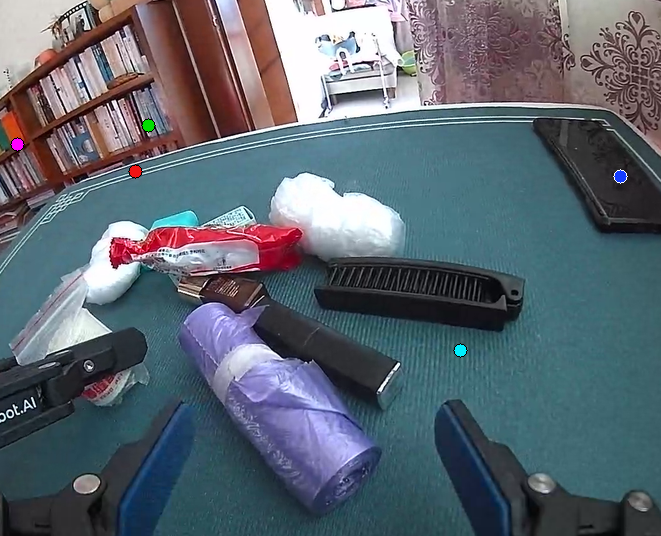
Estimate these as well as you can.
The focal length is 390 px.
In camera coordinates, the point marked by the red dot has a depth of 44.3 cm.
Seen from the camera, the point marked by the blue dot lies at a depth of 22.3 cm.
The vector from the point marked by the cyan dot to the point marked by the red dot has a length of 44.9 cm.
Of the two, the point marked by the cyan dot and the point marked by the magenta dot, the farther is the point marked by the magenta dot.
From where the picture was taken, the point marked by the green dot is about 128.6 cm away.
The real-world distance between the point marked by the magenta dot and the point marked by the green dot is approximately 82.3 cm.
